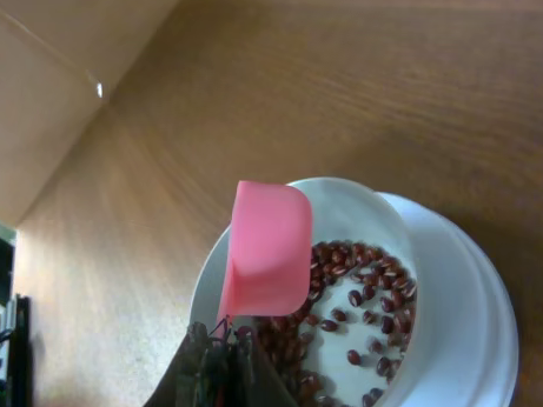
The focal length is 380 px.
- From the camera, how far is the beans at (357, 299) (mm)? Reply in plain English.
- I'd say 191 mm.
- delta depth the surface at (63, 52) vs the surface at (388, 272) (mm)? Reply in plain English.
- The surface at (63, 52) is 575 mm farther back.
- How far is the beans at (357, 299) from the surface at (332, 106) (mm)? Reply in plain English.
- ~202 mm
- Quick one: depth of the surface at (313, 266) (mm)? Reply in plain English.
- That's 214 mm.
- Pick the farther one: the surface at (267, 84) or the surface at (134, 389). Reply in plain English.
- The surface at (267, 84).
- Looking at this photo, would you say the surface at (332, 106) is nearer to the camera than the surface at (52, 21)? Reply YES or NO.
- YES
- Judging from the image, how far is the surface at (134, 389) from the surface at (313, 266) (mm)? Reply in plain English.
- They're about 228 mm apart.
